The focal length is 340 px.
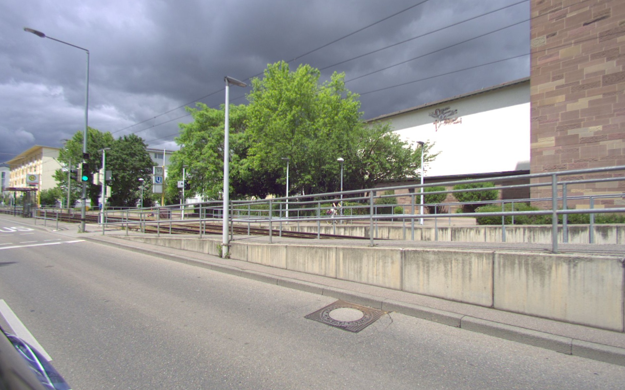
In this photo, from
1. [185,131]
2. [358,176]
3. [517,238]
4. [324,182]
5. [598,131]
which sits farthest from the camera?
[185,131]

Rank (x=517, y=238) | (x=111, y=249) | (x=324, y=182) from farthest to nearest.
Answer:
1. (x=324, y=182)
2. (x=517, y=238)
3. (x=111, y=249)

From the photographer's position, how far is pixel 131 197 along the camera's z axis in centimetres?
5104

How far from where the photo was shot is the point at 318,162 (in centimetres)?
2286

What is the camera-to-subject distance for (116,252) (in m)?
10.1

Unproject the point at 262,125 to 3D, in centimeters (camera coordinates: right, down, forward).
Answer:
(-390, -521, 2622)

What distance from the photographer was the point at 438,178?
36749 millimetres

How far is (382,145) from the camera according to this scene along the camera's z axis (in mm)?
23409

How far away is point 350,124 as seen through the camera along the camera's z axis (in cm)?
2702

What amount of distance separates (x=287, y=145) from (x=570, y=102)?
1626 cm

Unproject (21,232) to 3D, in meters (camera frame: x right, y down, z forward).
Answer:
(-15.66, 1.95, 18.11)

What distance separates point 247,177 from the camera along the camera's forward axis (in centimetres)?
2870

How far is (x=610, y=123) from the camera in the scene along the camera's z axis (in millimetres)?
16083

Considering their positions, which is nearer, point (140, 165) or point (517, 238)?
point (517, 238)

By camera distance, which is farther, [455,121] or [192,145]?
[455,121]

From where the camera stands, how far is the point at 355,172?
24.2 m

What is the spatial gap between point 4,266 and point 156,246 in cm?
346

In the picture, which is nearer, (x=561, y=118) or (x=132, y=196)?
(x=561, y=118)

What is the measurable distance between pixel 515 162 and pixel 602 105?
867 inches

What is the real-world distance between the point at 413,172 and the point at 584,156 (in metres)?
10.3

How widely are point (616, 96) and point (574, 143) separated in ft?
8.23

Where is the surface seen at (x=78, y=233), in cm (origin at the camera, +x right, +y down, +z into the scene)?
(-1162, 185, 1673)

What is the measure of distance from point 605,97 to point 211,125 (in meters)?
26.9
